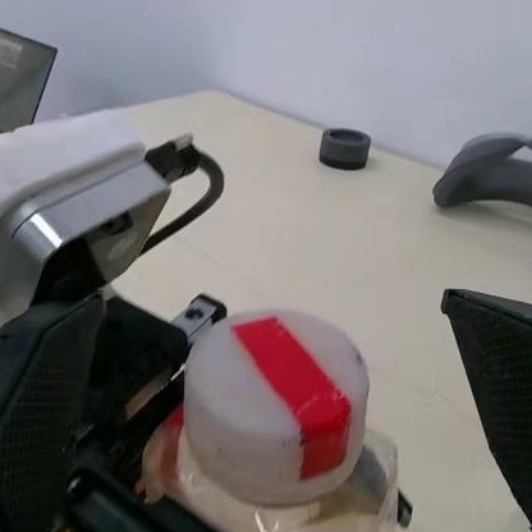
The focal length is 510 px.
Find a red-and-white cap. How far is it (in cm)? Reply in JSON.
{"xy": [276, 381], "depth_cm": 10.1}
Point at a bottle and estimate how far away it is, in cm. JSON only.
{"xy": [269, 452], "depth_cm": 9.3}
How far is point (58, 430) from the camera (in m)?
0.077
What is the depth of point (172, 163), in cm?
15.0
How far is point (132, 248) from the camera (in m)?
0.147
